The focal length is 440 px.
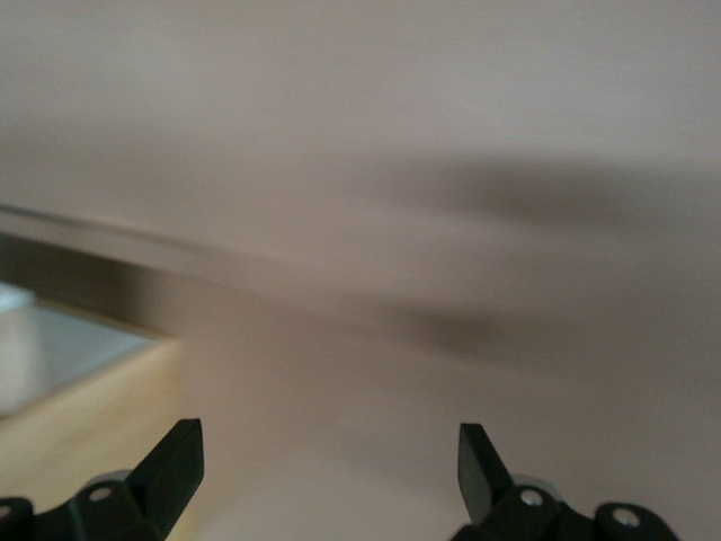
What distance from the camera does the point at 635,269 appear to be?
0.248 m

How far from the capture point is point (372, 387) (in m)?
0.340

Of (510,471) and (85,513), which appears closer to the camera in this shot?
(85,513)

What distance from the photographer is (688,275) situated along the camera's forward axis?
0.782ft

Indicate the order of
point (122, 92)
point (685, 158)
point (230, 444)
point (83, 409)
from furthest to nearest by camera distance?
point (230, 444) > point (122, 92) > point (83, 409) > point (685, 158)

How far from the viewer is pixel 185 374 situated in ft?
1.367

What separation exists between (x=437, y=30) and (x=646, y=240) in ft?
0.554

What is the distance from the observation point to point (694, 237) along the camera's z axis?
0.763 feet

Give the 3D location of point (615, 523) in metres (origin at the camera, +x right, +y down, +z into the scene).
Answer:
(0.055, 0.055, 0.095)

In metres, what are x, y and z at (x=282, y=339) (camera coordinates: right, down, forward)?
(-0.067, 0.056, 0.361)

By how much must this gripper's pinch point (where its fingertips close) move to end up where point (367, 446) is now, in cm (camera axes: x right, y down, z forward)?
(1.4, 8.4, 19.4)

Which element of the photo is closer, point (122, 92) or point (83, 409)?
point (83, 409)

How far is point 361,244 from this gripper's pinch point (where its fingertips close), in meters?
0.166

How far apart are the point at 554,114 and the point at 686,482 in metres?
0.240

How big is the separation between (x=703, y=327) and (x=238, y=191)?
318mm

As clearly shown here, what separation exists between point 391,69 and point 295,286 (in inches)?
6.71

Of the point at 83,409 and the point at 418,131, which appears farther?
the point at 83,409

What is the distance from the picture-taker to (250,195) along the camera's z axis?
0.335m

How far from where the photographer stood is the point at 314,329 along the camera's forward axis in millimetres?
345

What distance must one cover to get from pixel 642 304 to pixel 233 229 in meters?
0.289

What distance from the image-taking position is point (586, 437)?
0.286m

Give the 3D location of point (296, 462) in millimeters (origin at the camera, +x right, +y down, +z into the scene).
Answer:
(-61, 173, 395)

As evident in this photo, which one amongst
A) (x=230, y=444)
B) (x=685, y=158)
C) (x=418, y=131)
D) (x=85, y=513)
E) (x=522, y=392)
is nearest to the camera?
(x=85, y=513)

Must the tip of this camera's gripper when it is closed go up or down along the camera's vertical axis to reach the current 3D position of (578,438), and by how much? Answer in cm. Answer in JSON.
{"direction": "down", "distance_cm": 5.1}

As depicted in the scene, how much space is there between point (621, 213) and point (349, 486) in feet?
0.990

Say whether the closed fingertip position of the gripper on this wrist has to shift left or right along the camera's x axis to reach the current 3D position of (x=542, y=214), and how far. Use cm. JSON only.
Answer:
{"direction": "right", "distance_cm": 11.7}

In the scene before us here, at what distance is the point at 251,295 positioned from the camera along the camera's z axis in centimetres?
36.1
